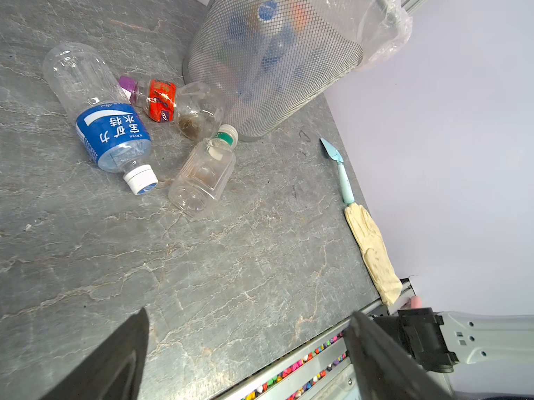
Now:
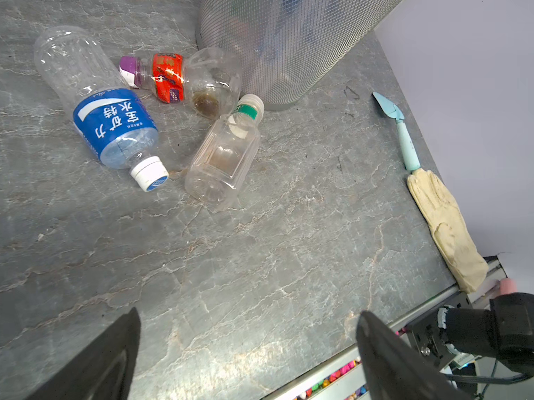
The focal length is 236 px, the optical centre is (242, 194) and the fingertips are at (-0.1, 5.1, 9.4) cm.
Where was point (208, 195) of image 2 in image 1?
[188, 205]
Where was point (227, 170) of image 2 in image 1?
[209, 184]
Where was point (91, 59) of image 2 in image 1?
[100, 74]
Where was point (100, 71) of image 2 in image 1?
[106, 86]
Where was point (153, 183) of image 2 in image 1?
[144, 188]
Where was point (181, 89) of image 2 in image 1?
[171, 112]
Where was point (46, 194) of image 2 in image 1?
[37, 188]
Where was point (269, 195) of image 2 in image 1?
[238, 211]
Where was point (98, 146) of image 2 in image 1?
[100, 150]
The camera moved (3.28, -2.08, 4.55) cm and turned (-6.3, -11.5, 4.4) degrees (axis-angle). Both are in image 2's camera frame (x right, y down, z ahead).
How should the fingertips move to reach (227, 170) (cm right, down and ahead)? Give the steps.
Same point in image 1: (209, 184)
Lens distortion: small
Without the rotation = (209, 184) rotated by (6.3, 11.5, -4.4) degrees = (255, 159)
Disparity in x = 255 − 227 = 28 px
Pixels from centre = 255 − 242 = 13 px
Depth = (focal length × move right − pixels from centre × move ahead) ÷ disparity = (236 × 3.28 − 13 × 4.55) ÷ 28 = (774.08 − 59.15) ÷ 28 = 714.93 ÷ 28 = 25.5 cm
Right of the camera ≈ -1.6 cm
Down from the camera ≈ -2.4 cm
From the fingertips = (right, down, depth) − fingertips = (-1.6, -2.4, 25.5) − (-0.1, 5.1, 9.4) = (-1.5, -7.5, 16.1) cm
Between the fingers? no
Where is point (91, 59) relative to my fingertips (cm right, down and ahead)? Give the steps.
Same point in image 1: (100, 74)
Lens distortion: small
Without the rotation = (100, 74) rotated by (6.3, 11.5, -4.4) degrees = (143, 63)
Disparity in x = 143 − 91 = 52 px
Pixels from centre = 143 − 242 = -99 px
Depth = (focal length × move right − pixels from centre × move ahead) ÷ disparity = (236 × 3.28 − (-99) × 4.55) ÷ 52 = (774.08 − (-450.45)) ÷ 52 = 1224.53 ÷ 52 = 23.5 cm
Right of the camera ≈ -15.0 cm
Down from the camera ≈ -12.6 cm
From the fingertips = (right, down, depth) − fingertips = (-15.0, -12.6, 23.5) − (-0.1, 5.1, 9.4) = (-14.9, -17.7, 14.1) cm
Between the fingers? no
